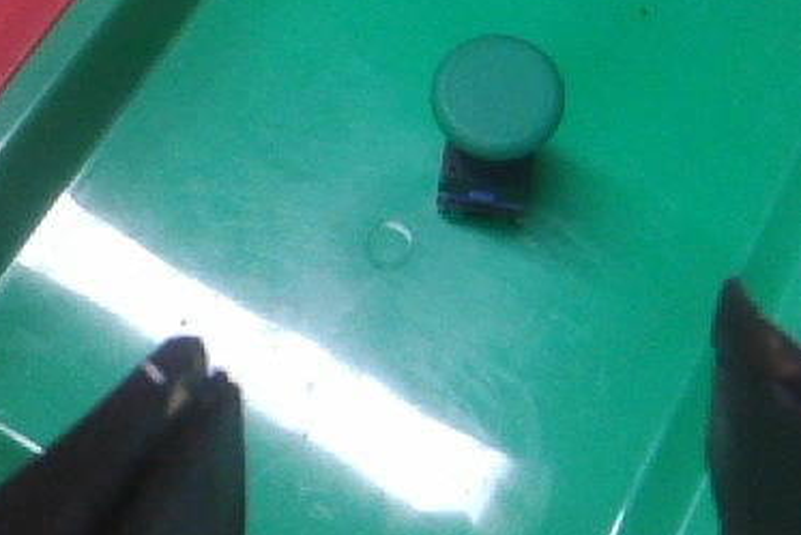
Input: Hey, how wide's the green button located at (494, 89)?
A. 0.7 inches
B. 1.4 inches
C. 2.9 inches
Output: B
